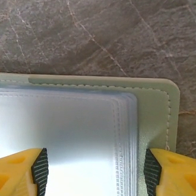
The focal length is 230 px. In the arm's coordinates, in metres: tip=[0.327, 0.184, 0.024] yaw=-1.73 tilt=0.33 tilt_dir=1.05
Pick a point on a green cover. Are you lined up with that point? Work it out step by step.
Green cover: at (158, 109)
Spot straight below the gripper: (98, 152)
Gap right in the image: about 0.022 m
Gap up in the image: about 0.022 m
Image right, in the arm's axes = (cos(yaw), sin(yaw)) = (cos(-1.73), sin(-1.73)) = (-0.159, -0.987)
Image up, in the arm's axes = (-sin(yaw), cos(yaw)) = (0.987, -0.159)
Move = gap right * image right + gap up * image up = 0.022 * (-0.159, -0.987) + 0.022 * (0.987, -0.159) = (0.018, -0.025) m
New position = tip + move = (0.327, 0.184) + (0.018, -0.025) = (0.345, 0.159) m
Distance to move = sqrt(0.018^2 + (-0.025)^2) = 0.031 m
Lined up (within 0.02 m)? 0.031 >= 0.02, so no
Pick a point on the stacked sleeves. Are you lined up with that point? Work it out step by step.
Stacked sleeves: at (57, 127)
Spot straight below the gripper: (98, 152)
Gap right in the image: about -0.018 m
Gap up in the image: about 0.009 m
Image right, in the arm's axes = (cos(yaw), sin(yaw)) = (cos(-1.73), sin(-1.73)) = (-0.159, -0.987)
Image up, in the arm's axes = (-sin(yaw), cos(yaw)) = (0.987, -0.159)
Move = gap right * image right + gap up * image up = -0.018 * (-0.159, -0.987) + 0.009 * (0.987, -0.159) = (0.012, 0.016) m
New position = tip + move = (0.327, 0.184) + (0.012, 0.016) = (0.339, 0.200) m
Distance to move = sqrt(0.012^2 + 0.016^2) = 0.02000 m
Lined up (within 0.02 m)? 0.02000 >= 0.02, so no
